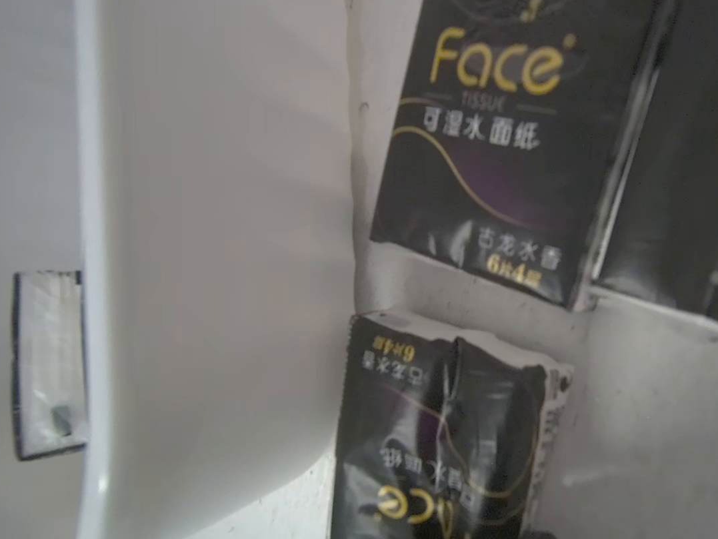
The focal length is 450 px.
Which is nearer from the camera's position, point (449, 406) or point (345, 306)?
point (449, 406)

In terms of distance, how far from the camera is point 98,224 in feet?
0.228

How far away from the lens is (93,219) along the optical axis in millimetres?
70

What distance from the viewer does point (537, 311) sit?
92mm

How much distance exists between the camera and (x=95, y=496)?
0.071 metres

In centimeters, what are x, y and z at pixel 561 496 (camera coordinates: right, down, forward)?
(4.3, 4.5, 8.7)

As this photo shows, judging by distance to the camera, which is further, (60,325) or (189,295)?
(60,325)

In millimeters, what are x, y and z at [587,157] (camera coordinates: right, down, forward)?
(36, -16, 66)

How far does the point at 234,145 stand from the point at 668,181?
0.071 meters

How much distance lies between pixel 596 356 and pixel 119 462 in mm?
83

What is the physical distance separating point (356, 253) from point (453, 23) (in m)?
0.058

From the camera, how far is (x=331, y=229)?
106 millimetres

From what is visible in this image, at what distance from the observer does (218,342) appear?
0.264 feet

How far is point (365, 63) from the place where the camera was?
121 millimetres

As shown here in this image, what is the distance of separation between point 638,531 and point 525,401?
3.8cm

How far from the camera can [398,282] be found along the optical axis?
11.5 centimetres

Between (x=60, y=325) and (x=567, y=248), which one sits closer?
(x=567, y=248)

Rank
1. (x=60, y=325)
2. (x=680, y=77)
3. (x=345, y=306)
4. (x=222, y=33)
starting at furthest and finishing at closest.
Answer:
(x=60, y=325) → (x=345, y=306) → (x=222, y=33) → (x=680, y=77)

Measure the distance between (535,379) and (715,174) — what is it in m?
0.039

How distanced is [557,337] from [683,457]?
30mm

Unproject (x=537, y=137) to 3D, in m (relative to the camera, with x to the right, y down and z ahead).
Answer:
(0.030, -0.021, 0.072)

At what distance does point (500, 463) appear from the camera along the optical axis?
72mm

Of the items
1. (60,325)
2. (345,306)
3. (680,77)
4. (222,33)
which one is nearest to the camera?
(680,77)
